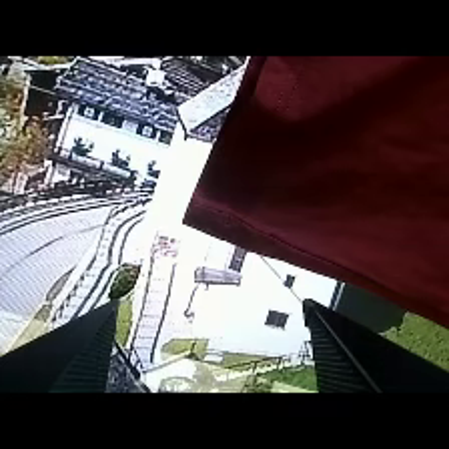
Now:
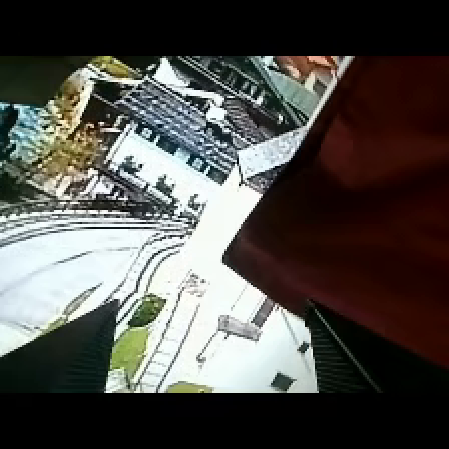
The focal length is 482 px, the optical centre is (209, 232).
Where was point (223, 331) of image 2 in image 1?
[203, 283]
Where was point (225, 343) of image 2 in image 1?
[208, 294]
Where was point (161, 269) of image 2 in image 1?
[129, 239]
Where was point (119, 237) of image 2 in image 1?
[81, 218]
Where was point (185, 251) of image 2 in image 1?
[148, 217]
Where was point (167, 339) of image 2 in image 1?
[149, 302]
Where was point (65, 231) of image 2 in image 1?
[29, 224]
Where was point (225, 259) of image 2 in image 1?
[188, 215]
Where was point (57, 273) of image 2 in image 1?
[32, 265]
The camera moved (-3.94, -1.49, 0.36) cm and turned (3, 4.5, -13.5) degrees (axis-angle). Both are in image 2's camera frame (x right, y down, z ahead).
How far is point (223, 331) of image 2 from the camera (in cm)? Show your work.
In image 1: (203, 283)
Lens distortion: small
Corrected for the turn = (203, 283) rotated by (-3, -4.5, 13.5) degrees = (150, 301)
Disparity in x = 150 - 223 = -73 px
Pixels from centre = 150 - 209 = -59 px
Depth = (focal length × move right - pixels from centre × move ahead) / disparity = (482 × (-3.94) - (-59) × 0.36) / (-73) = (-1899.08 - (-21.24)) / (-73) = -1877.84 / (-73) = 25.7 cm
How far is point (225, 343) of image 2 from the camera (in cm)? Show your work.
In image 1: (208, 294)
Lens distortion: small
Corrected for the turn = (208, 294) rotated by (-3, -4.5, 13.5) degrees = (153, 314)
Disparity in x = 153 - 225 = -72 px
Pixels from centre = 153 - 209 = -56 px
Depth = (focal length × move right - pixels from centre × move ahead) / disparity = (482 × (-3.94) - (-56) × 0.36) / (-72) = (-1899.08 - (-20.16)) / (-72) = -1878.92 / (-72) = 26.1 cm
